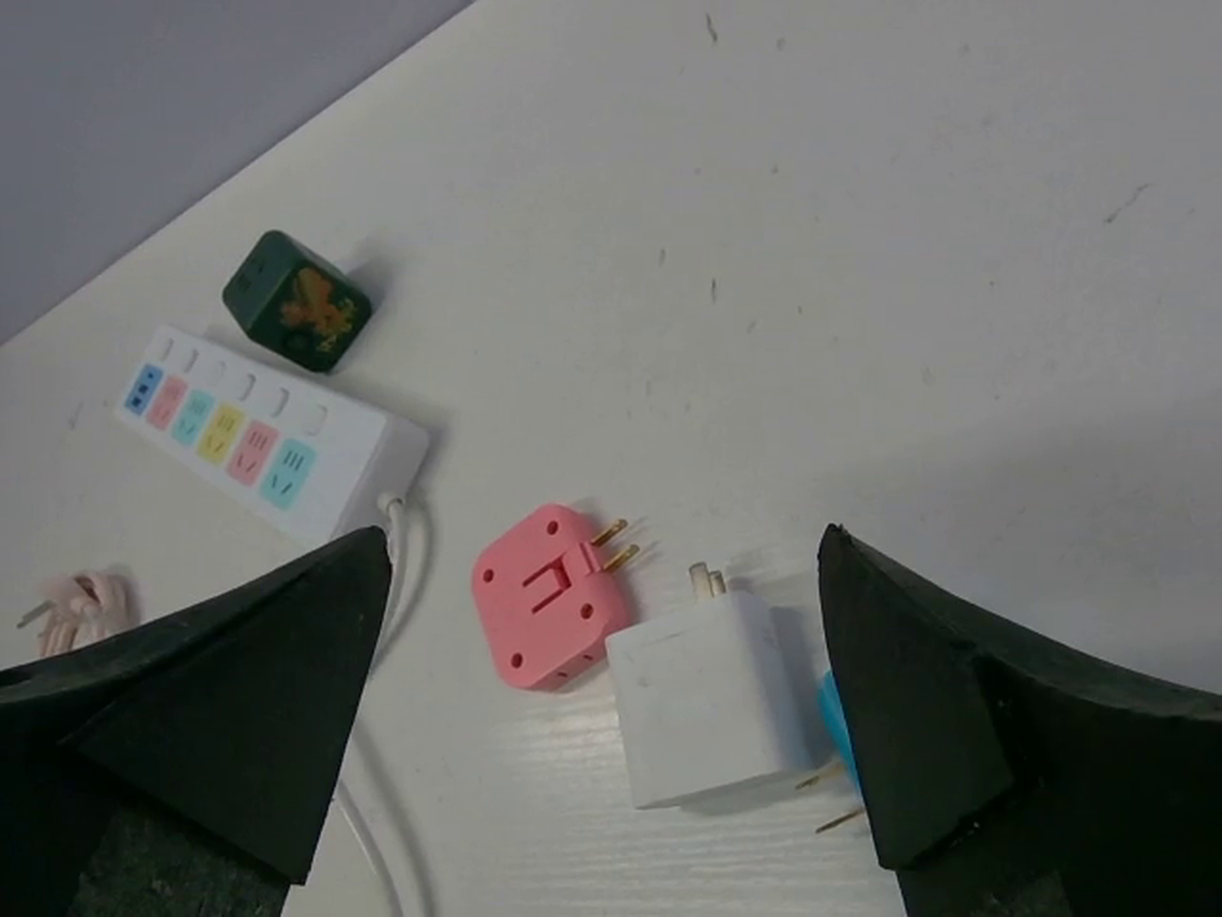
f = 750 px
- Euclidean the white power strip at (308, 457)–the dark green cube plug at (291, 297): 9.8 centimeters
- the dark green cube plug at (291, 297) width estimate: 7.5 centimeters
